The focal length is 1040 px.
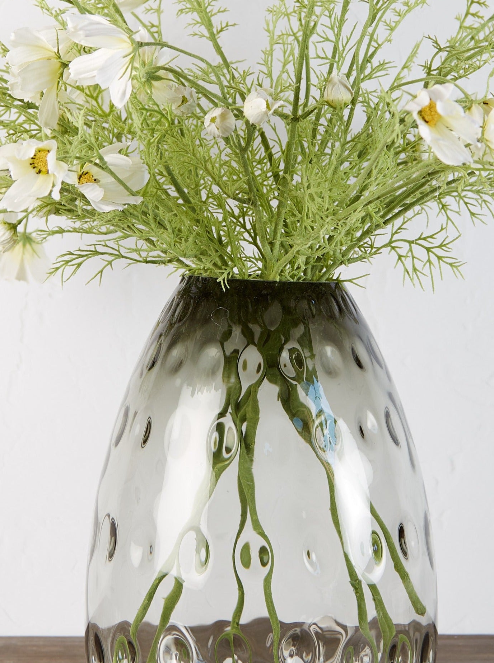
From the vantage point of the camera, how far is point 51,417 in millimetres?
1018

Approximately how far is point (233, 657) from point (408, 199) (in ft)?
1.12

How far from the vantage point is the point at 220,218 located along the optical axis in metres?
0.87

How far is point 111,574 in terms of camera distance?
0.76 metres

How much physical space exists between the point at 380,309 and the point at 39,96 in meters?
0.45

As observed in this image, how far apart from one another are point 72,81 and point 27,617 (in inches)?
23.5

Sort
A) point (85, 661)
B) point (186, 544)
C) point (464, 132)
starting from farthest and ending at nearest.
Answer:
point (85, 661), point (186, 544), point (464, 132)

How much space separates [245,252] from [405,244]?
175 millimetres

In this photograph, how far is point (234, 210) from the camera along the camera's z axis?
0.83m

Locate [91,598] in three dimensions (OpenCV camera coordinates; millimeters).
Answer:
(-115, 196, 783)

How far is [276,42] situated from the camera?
2.63 feet

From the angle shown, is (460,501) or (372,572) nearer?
(372,572)

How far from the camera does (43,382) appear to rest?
3.32 ft

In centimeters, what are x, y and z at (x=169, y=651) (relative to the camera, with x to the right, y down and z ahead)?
(-5, 22, 74)

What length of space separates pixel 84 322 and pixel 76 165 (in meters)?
0.34

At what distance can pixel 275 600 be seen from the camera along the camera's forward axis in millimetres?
727

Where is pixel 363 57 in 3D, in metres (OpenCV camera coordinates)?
(0.09, -0.22, 0.83)

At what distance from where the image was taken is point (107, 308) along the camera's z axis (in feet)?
3.29

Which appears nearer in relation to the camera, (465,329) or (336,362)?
(336,362)

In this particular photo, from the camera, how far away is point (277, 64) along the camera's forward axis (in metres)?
0.95

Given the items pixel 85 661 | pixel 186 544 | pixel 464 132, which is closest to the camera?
pixel 464 132

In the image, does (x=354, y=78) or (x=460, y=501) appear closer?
(x=354, y=78)

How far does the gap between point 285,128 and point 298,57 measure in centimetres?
15
